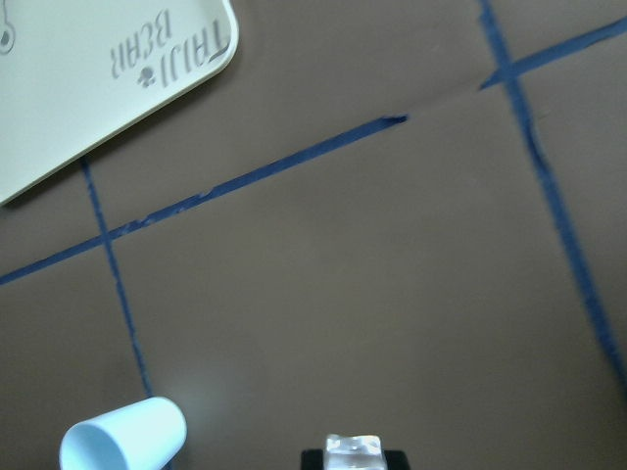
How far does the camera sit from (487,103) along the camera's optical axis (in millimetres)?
317

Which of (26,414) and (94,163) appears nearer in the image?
(94,163)

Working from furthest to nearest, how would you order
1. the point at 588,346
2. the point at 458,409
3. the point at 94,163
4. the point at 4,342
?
the point at 4,342
the point at 94,163
the point at 458,409
the point at 588,346

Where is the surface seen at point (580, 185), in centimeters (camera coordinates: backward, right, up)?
(-29.8, 17.5, 3.2)

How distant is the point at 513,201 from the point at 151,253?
1.060ft

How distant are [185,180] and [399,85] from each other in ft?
0.68

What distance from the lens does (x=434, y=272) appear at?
336 mm

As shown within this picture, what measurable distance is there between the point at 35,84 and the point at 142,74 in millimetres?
149

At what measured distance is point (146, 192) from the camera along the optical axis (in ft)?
1.43

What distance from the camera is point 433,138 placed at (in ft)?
1.09

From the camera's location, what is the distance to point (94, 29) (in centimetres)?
45.1

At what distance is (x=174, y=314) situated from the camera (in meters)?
0.43

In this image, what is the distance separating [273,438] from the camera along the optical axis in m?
0.40

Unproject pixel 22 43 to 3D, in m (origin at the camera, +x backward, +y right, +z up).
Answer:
(-0.491, -0.319, 0.207)

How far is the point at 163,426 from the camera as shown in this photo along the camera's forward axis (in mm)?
405

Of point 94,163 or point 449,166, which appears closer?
point 449,166

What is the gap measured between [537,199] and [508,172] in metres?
0.03

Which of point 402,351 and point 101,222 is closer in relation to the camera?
point 402,351

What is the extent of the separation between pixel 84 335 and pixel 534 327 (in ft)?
1.41

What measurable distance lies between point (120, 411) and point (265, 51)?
0.34 meters

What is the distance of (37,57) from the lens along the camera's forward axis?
0.48 metres

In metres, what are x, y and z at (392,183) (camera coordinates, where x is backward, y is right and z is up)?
(-0.345, 0.059, 0.038)

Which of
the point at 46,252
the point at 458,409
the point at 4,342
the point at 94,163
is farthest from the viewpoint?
the point at 4,342
